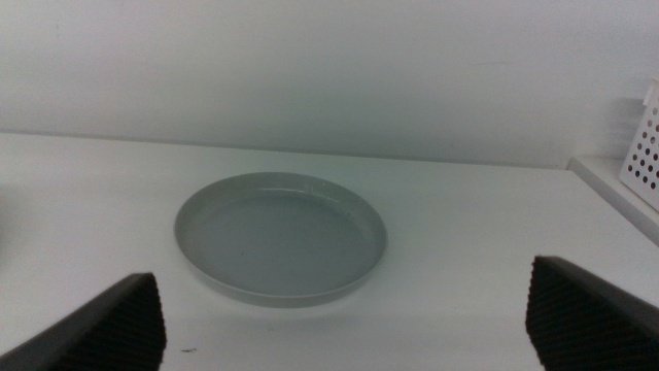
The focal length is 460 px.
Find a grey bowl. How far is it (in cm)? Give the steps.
Position in the image: (282, 236)
Edge pixels: (177, 239), (386, 239)
Apparent span = 386 - 177 = 209 px
Real span ≈ 18.7 cm
Distance = focal length · real span / apparent span = 460 · 18.7 / 209 = 41.2 cm
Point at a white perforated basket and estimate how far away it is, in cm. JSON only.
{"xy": [639, 171], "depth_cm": 56.6}
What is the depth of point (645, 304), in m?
0.09
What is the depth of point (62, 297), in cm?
33.4
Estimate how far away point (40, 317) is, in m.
0.32
